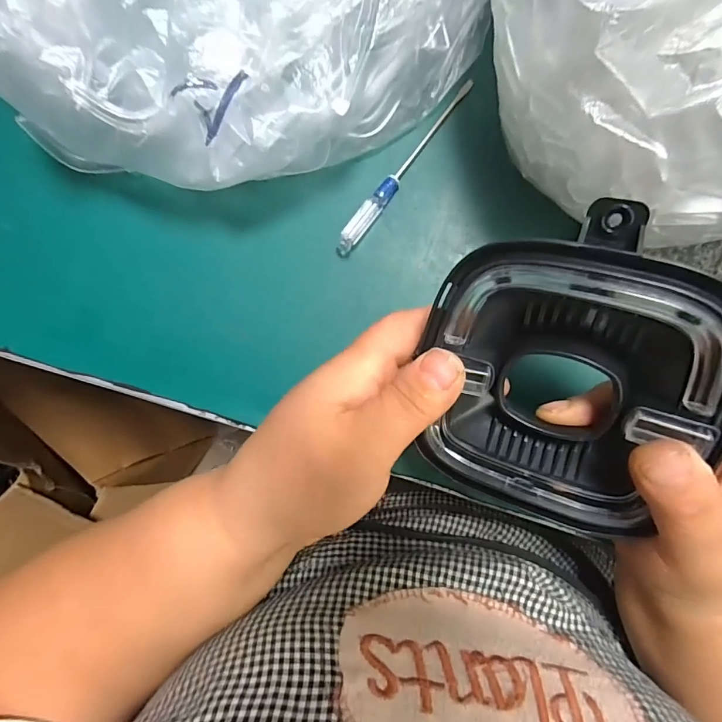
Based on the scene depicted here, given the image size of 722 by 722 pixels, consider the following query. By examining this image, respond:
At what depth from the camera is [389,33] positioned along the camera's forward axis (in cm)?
21.1

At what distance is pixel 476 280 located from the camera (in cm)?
18.1

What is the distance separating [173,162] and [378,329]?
0.17 meters

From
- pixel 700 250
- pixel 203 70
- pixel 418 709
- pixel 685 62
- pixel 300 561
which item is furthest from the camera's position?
pixel 300 561

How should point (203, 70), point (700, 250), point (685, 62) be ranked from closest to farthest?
1. point (685, 62)
2. point (203, 70)
3. point (700, 250)

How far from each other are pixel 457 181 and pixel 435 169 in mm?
15

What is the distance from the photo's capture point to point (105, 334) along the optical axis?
11.85 inches

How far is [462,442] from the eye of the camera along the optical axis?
211mm

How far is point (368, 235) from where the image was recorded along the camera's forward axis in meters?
0.27

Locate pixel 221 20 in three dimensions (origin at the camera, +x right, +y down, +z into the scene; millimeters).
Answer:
(-63, -155, 195)

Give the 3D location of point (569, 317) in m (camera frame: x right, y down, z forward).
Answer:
(0.090, -0.019, 0.185)

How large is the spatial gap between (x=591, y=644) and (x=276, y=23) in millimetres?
335

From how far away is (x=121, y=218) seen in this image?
30.0cm

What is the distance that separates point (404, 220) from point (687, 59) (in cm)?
15.0

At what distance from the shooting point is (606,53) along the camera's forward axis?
0.14 meters

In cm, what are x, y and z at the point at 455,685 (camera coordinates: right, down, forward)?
(3.9, 13.5, 17.8)

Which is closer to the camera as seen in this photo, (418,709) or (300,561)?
(418,709)

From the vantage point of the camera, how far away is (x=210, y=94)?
19.8 centimetres

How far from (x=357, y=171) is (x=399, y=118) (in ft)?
0.13

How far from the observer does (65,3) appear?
19.7cm

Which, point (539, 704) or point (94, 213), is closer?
point (539, 704)

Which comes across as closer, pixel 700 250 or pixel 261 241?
pixel 700 250

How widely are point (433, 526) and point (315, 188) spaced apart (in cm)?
23.9
